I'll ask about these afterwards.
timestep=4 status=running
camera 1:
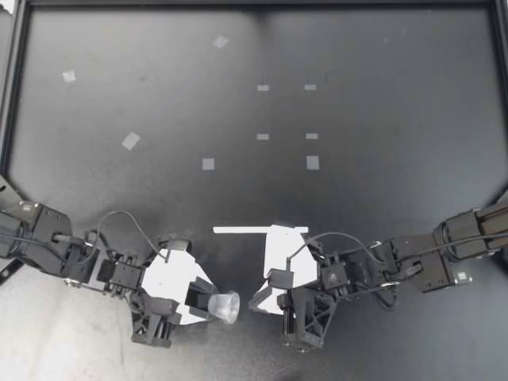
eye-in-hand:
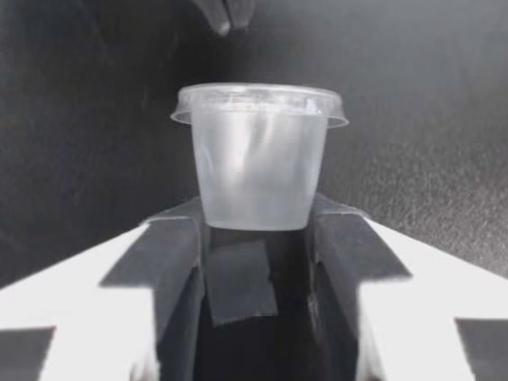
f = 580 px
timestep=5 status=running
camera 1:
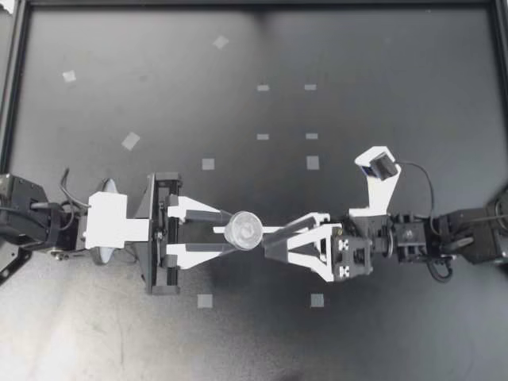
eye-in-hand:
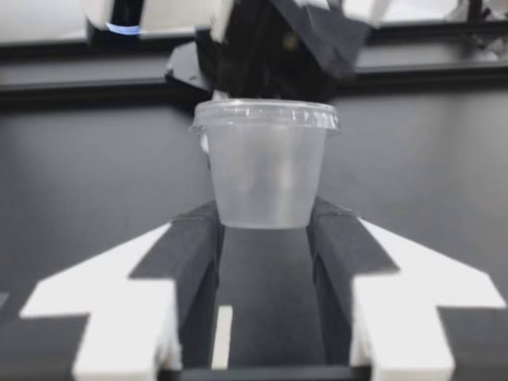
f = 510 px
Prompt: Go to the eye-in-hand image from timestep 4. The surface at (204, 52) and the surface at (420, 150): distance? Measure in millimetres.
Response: 73 mm

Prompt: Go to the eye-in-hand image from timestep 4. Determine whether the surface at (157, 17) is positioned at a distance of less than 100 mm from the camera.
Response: no

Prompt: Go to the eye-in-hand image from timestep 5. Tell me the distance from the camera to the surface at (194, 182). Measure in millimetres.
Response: 439 mm

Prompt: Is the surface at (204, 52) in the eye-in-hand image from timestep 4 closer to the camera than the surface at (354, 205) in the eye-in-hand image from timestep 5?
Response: yes

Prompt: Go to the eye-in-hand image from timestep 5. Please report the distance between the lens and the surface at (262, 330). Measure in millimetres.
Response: 305 mm

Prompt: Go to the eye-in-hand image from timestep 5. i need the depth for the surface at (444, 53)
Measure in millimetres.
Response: 649 mm

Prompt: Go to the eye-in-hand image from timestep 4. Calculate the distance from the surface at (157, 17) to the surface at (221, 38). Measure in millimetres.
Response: 21 mm

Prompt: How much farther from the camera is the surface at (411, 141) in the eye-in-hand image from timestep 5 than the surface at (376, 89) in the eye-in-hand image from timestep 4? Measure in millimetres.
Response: 292 mm

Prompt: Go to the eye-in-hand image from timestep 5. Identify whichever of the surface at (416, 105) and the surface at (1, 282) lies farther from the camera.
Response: the surface at (416, 105)

